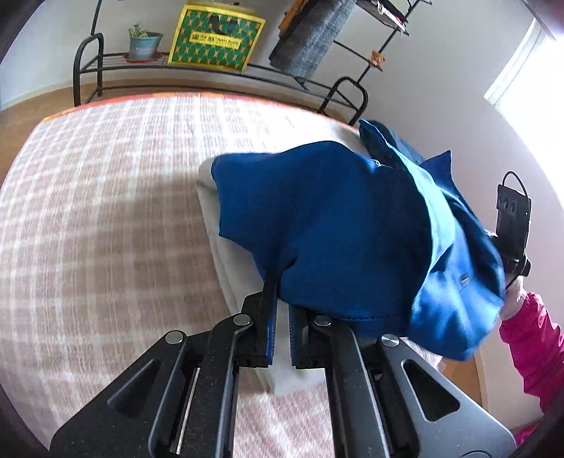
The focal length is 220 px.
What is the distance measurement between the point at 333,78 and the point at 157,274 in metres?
1.685

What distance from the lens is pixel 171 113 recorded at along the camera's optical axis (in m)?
0.330

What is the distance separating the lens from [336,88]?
4.065ft

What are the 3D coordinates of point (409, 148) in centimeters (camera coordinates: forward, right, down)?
(56.1, 39.2, -22.7)

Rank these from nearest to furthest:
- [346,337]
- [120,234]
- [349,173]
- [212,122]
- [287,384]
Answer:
[346,337] < [349,173] < [287,384] < [120,234] < [212,122]

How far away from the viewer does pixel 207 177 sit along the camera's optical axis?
0.772 feet

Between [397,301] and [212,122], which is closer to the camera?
[397,301]

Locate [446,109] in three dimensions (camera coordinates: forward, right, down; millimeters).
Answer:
(926, 1029, -708)

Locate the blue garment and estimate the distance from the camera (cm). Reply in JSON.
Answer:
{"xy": [327, 225], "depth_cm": 9.8}

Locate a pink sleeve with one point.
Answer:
(529, 338)

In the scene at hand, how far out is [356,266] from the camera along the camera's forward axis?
3.47 inches

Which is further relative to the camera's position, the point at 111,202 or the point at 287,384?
the point at 111,202

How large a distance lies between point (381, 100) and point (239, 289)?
1.727 meters

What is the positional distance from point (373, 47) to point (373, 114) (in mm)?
560

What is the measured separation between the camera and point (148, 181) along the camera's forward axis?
0.786ft

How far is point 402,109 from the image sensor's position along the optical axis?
3.997 feet

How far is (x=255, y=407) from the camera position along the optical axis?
149 mm

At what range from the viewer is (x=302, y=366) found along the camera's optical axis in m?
0.066

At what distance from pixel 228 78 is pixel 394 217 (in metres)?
1.416
